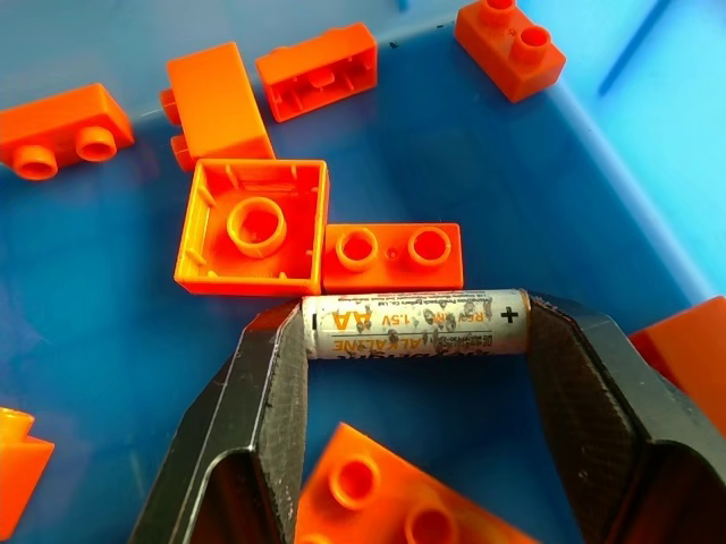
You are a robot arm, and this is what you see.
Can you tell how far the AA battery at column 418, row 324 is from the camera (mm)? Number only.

95

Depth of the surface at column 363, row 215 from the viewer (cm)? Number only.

11.5

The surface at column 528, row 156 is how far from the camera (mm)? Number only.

117

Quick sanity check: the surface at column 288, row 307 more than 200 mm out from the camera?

No.

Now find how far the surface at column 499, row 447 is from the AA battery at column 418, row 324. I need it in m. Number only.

0.031

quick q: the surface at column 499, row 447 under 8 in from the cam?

Yes.

